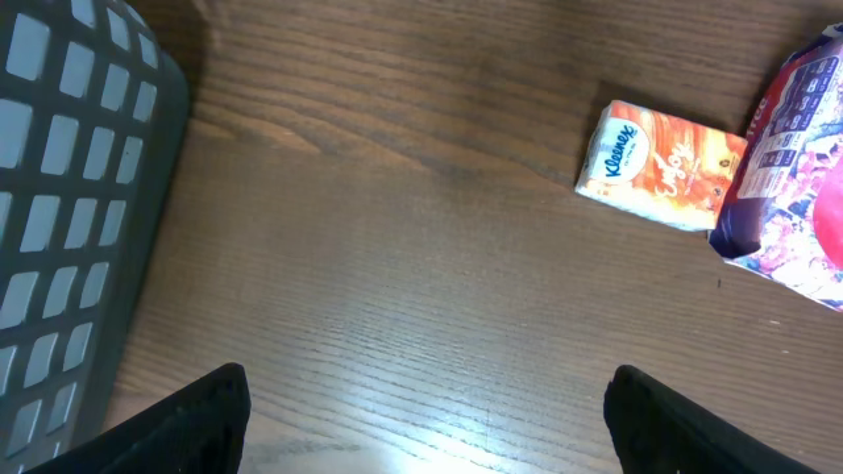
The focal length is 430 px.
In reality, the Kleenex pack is 0.08 meters wide.
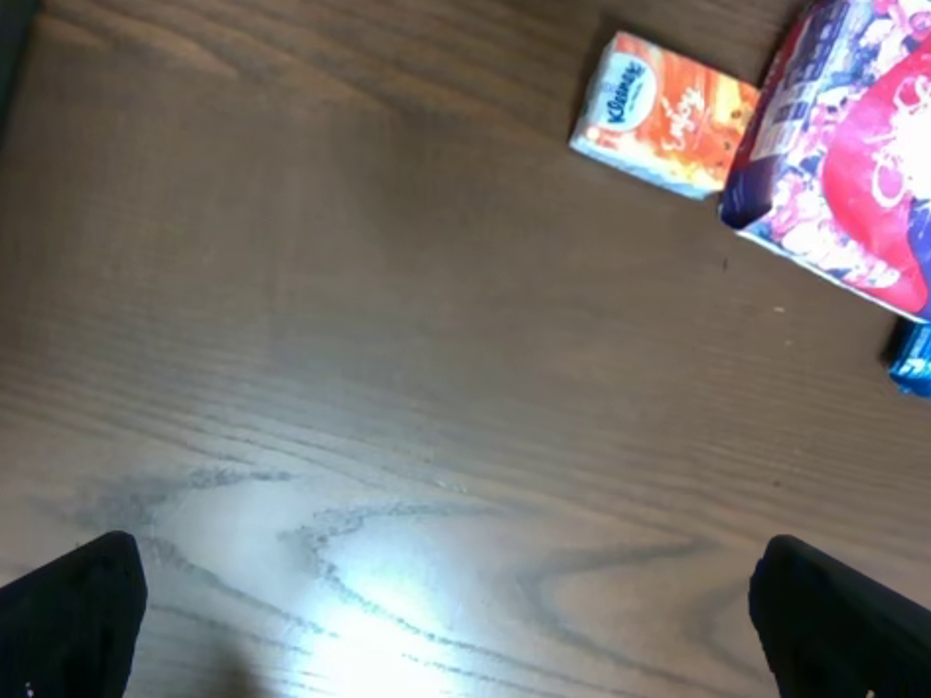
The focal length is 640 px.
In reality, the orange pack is 0.07 meters wide.
